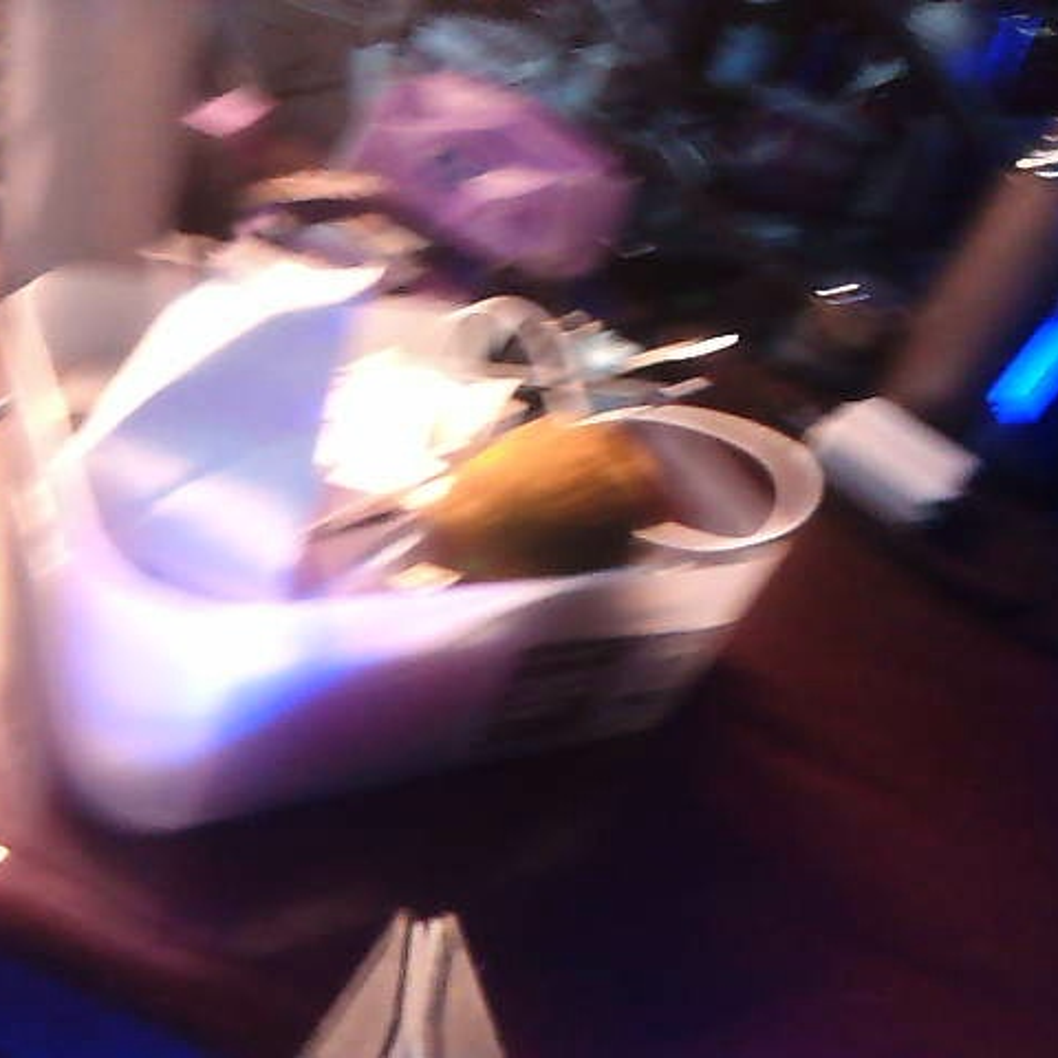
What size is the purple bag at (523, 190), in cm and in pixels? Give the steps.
Actual span: about 15.3 cm
Edges: (378, 100), (606, 242)
Span in the image = sqrt((606 - 378)^2 + (242 - 100)^2) = 269 px
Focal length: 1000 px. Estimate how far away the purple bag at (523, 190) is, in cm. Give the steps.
Depth = focal length * actual span / span in the image = 1000 * 15.3 / 269 = 56.9 cm
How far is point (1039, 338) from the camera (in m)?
0.63
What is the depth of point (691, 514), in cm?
37.2
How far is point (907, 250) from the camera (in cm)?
101.4
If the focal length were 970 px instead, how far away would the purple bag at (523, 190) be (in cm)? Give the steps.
Depth = focal length * actual span / span in the image = 970 * 15.3 / 269 = 55.2 cm
